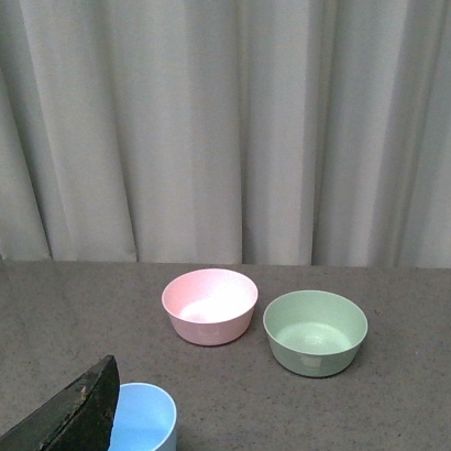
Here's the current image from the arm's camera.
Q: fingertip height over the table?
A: 11.1 in
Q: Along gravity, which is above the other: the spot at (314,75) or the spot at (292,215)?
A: the spot at (314,75)
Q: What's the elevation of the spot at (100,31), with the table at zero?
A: 13.2 in
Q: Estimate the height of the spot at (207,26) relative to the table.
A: 13.4 in
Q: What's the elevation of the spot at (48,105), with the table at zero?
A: 9.8 in
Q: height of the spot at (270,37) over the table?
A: 12.9 in
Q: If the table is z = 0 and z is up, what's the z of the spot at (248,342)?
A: 0.0 in
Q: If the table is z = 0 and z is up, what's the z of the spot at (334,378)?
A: 0.0 in
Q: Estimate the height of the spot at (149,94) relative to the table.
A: 10.2 in
